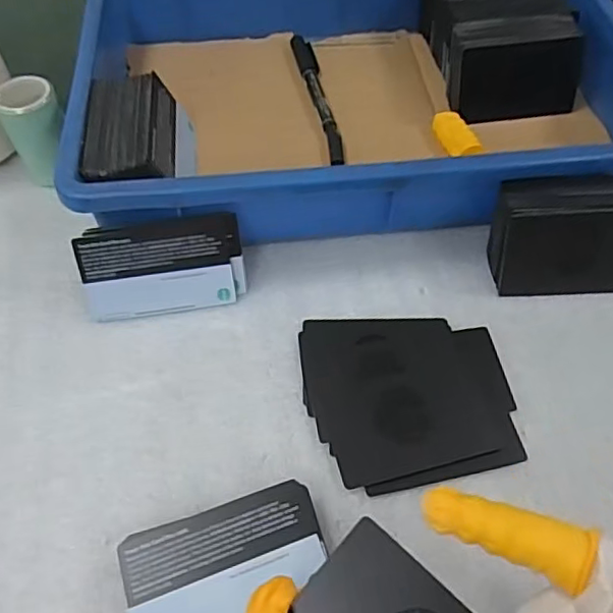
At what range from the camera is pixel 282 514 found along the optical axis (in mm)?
277

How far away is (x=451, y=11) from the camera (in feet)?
1.414

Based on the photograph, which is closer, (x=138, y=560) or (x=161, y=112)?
(x=138, y=560)

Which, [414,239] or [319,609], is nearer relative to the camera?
[319,609]

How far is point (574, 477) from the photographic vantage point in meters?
0.306

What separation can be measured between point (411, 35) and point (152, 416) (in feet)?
1.211

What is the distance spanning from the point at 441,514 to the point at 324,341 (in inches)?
5.96

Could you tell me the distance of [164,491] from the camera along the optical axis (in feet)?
0.998

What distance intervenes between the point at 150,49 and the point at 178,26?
3.0 cm

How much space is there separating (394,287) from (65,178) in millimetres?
197

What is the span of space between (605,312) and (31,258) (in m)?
0.350

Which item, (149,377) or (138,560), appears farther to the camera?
(149,377)

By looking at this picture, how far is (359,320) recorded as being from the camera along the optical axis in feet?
1.173

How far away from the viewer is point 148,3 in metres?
0.464

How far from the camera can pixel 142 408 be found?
1.074 feet

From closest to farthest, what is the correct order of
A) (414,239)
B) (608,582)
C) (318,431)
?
(608,582)
(318,431)
(414,239)

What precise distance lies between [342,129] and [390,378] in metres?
0.197

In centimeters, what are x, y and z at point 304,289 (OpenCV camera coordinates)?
(-0.1, -1.0, 36.8)

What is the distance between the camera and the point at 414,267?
0.379 m

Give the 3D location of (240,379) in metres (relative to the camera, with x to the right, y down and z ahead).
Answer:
(-0.037, 0.041, 0.337)

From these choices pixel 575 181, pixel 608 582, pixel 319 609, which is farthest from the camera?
pixel 575 181

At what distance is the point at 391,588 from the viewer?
0.208 meters

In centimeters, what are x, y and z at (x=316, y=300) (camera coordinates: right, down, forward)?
(0.6, -0.3, 36.4)
